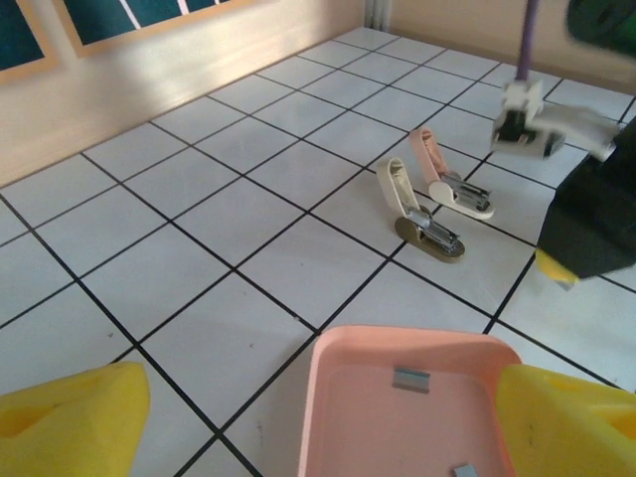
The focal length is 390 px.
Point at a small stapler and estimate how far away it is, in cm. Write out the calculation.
Position in the image: (415, 228)
Edges: (378, 169), (448, 262)
Size in the image = √((448 − 378)² + (262 − 169)²) = 116 px
Physical size ≈ 10.4 cm
Distance from the camera = focal length × physical size / size in the image = 390 × 10.4 / 116 = 35.0 cm
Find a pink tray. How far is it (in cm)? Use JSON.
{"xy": [370, 427], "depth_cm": 25.5}
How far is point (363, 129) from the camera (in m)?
0.52
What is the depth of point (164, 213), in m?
0.41
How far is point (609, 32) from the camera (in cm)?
16.8
